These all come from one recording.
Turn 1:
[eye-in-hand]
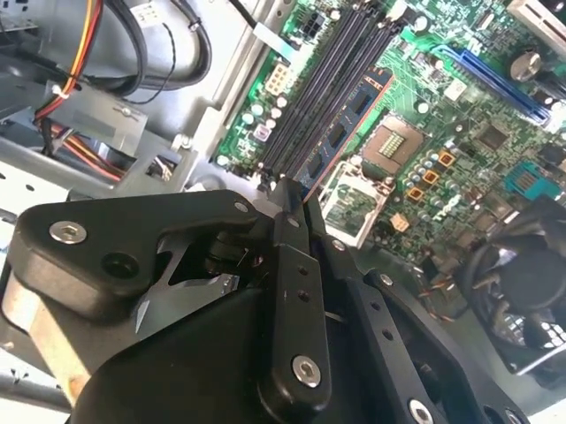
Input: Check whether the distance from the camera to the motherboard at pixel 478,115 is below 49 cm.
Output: Yep
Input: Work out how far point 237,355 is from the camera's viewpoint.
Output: The camera is 6.8 cm from point 237,355.
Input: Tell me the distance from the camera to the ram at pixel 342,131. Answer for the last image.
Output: 13.9 cm.
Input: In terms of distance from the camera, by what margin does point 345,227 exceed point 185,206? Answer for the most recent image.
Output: 21.7 cm more distance.
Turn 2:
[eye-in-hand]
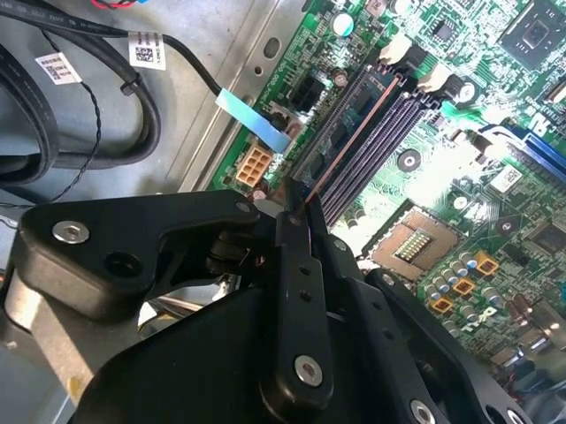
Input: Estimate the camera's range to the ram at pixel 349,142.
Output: 16.4 cm.
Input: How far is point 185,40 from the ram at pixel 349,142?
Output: approx 8.9 cm
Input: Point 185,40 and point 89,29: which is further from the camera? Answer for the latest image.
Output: Point 185,40 is deeper.
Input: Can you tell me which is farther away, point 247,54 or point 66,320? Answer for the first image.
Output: Point 247,54 is the more distant one.
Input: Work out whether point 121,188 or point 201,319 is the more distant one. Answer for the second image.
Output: That would be point 121,188.
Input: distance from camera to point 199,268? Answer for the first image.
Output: 10.5 cm, roughly.
